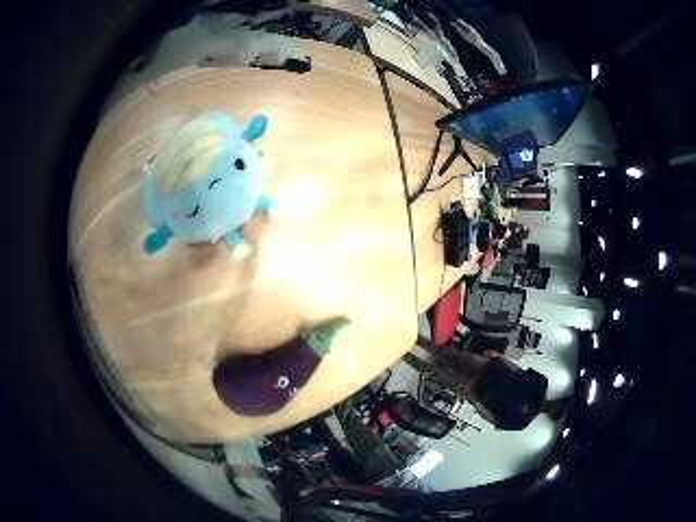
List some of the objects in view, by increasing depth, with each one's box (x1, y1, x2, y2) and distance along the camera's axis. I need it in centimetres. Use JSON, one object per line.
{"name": "red chair", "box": [428, 283, 465, 346], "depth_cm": 104.1}
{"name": "red chair", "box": [478, 244, 498, 270], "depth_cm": 171.8}

